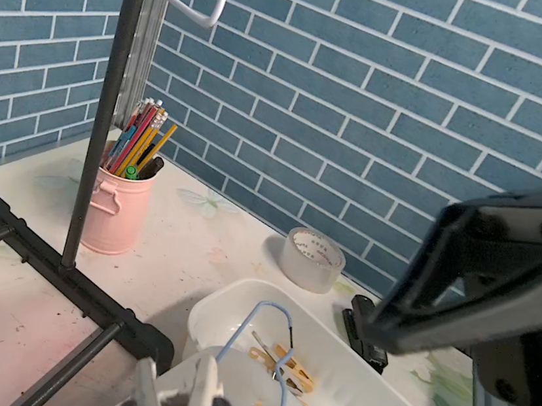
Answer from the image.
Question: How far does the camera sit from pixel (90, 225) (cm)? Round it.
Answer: 52 cm

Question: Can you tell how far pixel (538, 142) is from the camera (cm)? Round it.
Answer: 69 cm

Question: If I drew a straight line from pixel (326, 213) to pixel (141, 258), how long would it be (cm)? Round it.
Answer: 37 cm

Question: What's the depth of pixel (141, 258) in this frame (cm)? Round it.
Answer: 58 cm

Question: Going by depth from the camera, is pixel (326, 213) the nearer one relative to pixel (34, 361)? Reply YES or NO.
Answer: NO

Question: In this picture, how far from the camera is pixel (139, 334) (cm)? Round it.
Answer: 45 cm

